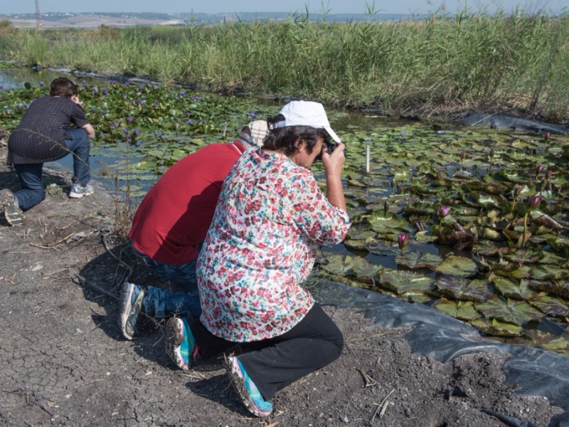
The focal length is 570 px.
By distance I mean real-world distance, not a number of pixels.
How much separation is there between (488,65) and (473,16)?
1075 mm

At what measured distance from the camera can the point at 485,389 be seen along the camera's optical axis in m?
1.98

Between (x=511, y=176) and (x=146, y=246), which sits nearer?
(x=146, y=246)

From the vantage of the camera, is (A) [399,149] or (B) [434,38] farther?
(B) [434,38]

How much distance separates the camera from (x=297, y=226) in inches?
76.6

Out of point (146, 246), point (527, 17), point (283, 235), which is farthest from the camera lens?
point (527, 17)

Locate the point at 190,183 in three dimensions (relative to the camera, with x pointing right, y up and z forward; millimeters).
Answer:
(-392, 123, 2362)

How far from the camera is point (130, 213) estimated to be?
3299 mm

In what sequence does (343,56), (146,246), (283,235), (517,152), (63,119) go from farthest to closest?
(343,56), (517,152), (63,119), (146,246), (283,235)

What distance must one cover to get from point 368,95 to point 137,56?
7554 mm

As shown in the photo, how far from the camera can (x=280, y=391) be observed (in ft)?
6.79

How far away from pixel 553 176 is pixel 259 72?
22.3 feet

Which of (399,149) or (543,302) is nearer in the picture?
(543,302)

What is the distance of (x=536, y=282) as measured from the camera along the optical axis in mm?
3021

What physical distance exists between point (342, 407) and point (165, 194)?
1.12 metres

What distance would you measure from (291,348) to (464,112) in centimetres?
656

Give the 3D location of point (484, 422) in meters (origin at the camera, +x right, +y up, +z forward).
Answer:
(0.64, -0.67, 1.81)

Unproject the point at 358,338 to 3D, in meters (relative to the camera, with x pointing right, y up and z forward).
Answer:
(0.31, -0.52, 2.36)

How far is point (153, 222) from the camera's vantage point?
2.40 m

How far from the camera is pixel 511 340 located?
2619 millimetres

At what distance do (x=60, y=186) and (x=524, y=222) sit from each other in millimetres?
3370

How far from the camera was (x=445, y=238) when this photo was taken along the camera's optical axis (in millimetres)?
3524

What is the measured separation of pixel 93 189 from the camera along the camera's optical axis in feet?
14.4
